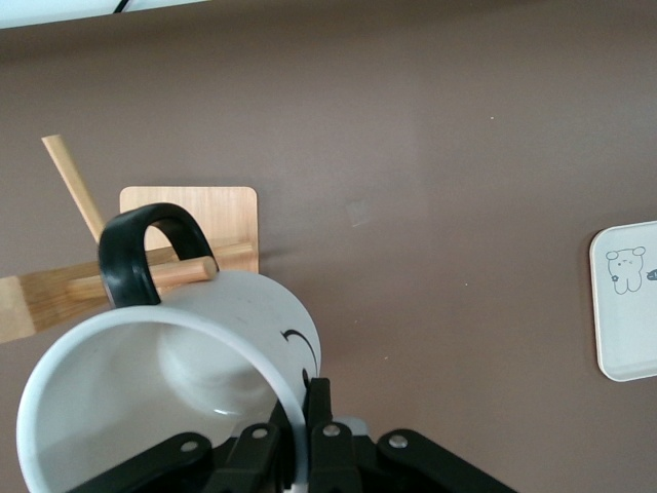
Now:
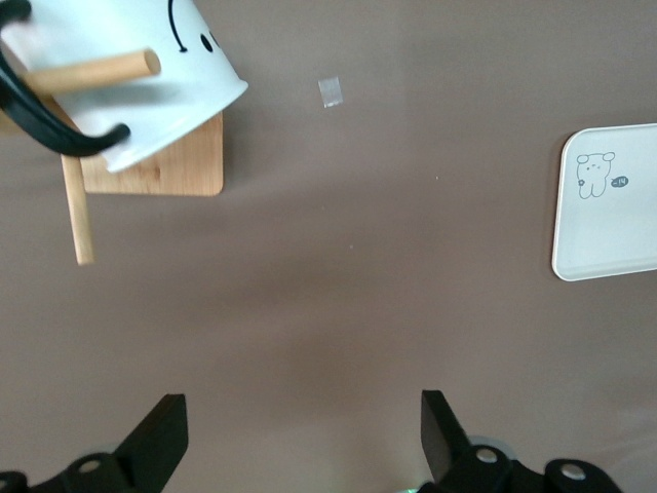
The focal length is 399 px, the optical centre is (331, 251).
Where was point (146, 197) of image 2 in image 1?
hidden
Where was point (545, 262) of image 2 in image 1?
[591, 361]
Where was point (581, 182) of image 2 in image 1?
[615, 278]
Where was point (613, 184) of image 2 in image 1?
[649, 277]
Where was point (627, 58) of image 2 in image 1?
[638, 160]
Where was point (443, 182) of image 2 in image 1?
[473, 288]
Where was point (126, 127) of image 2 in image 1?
moved
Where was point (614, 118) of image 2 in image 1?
[637, 215]
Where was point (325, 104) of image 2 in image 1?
[353, 224]
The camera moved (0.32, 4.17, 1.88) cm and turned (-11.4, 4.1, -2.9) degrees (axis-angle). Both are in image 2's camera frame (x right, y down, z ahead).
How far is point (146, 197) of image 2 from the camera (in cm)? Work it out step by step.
Match in image 1: hidden, so can't triangulate
Estimated depth ≈ 47.1 cm
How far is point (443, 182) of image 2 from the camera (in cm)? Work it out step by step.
Match in image 1: (473, 288)
Lens distortion: small
With the camera's turn undone = (473, 288) rotated by (11.4, -4.1, 2.9) degrees = (441, 215)
Disparity in y = 215 − 182 = 33 px
Pixels from centre = 215 − 251 = -36 px
Depth = (focal length × move down − pixels from centre × move ahead) / disparity = (399 × 4.17 − (-36) × 1.88) / 33 = (1663.83 − (-67.68)) / 33 = 1731.51 / 33 = 52.5 cm
